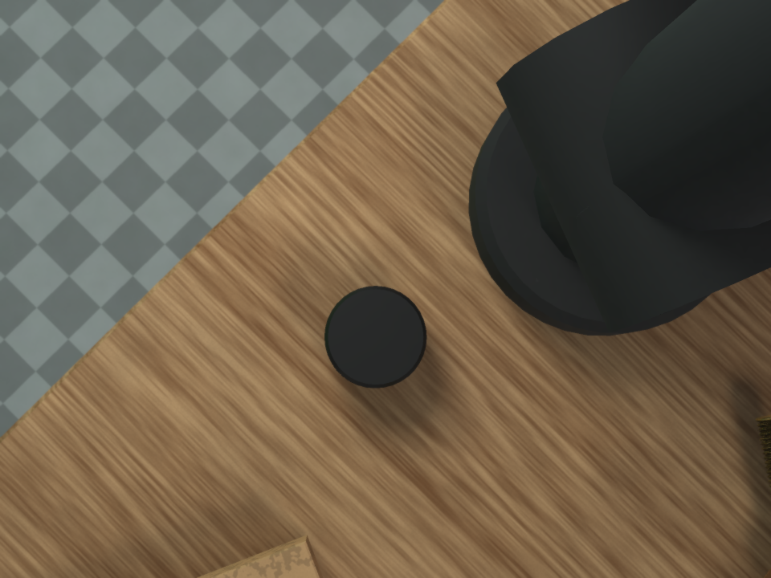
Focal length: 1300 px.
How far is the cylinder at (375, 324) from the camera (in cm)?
51.0
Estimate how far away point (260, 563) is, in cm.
50.7
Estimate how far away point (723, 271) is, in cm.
38.6
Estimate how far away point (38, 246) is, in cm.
115.0
